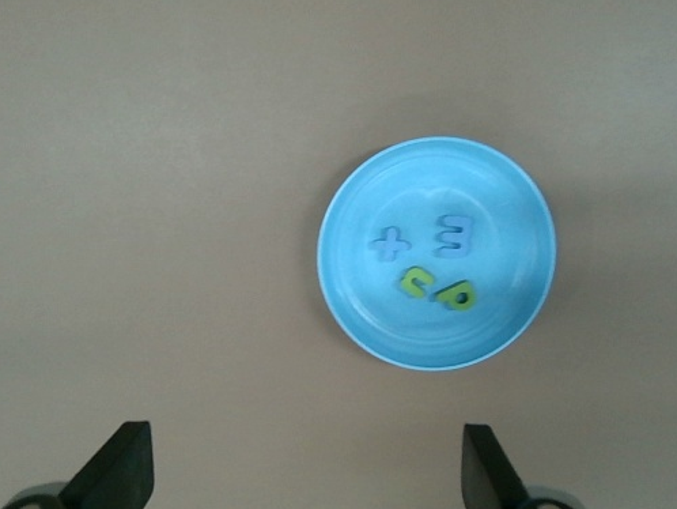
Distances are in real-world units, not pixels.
What's the as-the-crow-flies distance from point x=280, y=402 to point x=267, y=400? roughly 1.3cm
Please compute the straight-line distance between point x=101, y=347 and point x=362, y=334. About 24.2cm.
Checking: how far is point x=602, y=53 from point x=620, y=151? Just about 8.4cm.
Estimate depth: point x=545, y=236. Depth: 44.2cm.
Work out how far point x=101, y=347 is from the camera's viewpoint. Depth: 48.5cm.
